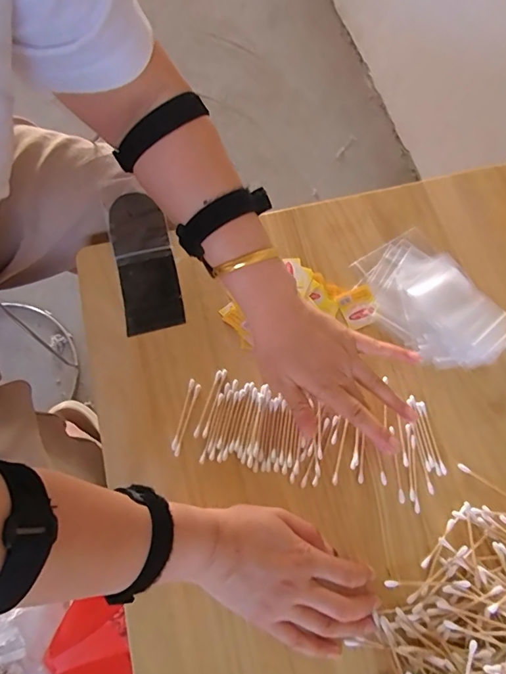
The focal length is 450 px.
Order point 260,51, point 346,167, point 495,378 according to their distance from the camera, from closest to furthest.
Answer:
point 495,378 → point 346,167 → point 260,51

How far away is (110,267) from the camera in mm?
506

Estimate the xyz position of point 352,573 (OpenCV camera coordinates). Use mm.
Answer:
(82, 194, 369)

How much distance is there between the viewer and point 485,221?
0.55m

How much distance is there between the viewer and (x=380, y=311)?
49.4 centimetres

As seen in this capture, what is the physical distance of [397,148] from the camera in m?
1.22

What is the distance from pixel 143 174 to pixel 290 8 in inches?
52.76

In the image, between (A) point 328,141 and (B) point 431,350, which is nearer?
(B) point 431,350

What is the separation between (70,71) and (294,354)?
0.27m

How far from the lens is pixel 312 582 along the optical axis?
365 millimetres

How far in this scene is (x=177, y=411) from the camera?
17.83 inches

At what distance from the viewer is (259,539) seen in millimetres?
376

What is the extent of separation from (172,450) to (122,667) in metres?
0.29

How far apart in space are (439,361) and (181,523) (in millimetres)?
305

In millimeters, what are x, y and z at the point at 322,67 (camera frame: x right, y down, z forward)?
(201, -779, 1304)

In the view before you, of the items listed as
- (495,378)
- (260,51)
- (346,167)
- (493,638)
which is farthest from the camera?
(260,51)

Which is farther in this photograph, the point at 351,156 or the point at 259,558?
the point at 351,156

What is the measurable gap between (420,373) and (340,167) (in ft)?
2.88

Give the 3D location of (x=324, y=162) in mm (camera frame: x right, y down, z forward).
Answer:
(192, -466, 1204)

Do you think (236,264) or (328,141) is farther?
(328,141)

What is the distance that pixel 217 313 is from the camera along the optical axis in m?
0.49

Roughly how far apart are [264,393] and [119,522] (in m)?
0.20

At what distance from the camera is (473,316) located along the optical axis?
483mm
